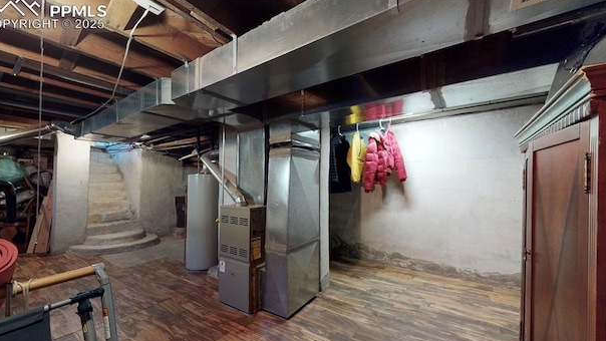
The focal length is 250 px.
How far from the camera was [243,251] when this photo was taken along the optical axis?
2515 millimetres

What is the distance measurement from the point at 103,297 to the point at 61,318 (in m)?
2.14

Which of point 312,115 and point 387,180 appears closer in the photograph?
point 312,115

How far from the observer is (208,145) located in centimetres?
401

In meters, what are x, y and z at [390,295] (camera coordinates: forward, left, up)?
(2.82, -1.00, -1.43)

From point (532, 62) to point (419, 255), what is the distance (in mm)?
2909

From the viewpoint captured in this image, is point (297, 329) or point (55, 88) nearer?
point (297, 329)

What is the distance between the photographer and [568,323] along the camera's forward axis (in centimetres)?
78

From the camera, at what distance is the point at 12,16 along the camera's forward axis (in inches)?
56.4

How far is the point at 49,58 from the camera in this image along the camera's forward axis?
202 centimetres

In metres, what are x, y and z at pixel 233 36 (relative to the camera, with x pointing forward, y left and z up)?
(1.54, 0.43, 0.82)

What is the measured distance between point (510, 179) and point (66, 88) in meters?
5.25

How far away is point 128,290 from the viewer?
296 cm

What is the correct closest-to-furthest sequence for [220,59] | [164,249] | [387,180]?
1. [220,59]
2. [387,180]
3. [164,249]

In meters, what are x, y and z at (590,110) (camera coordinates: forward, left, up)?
(0.61, -0.69, 0.14)

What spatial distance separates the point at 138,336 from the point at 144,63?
7.55 ft

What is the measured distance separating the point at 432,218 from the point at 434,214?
64 mm

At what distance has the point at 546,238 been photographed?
1.01m

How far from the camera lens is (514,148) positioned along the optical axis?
3.00 meters

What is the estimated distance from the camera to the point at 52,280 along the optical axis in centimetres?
93

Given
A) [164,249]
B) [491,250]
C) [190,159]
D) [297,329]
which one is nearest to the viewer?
[297,329]

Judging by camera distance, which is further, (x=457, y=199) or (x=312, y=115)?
(x=457, y=199)

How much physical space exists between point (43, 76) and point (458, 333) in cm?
448
